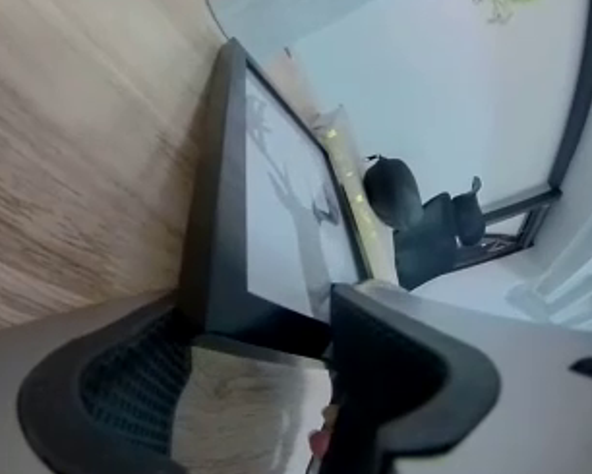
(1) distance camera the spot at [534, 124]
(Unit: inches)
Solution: 42.6 in
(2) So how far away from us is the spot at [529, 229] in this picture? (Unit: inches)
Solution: 81.0 in
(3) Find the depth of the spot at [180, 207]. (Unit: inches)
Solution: 4.8 in
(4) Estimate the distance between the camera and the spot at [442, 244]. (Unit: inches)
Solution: 46.2 in
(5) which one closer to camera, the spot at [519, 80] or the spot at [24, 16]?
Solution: The spot at [24, 16]
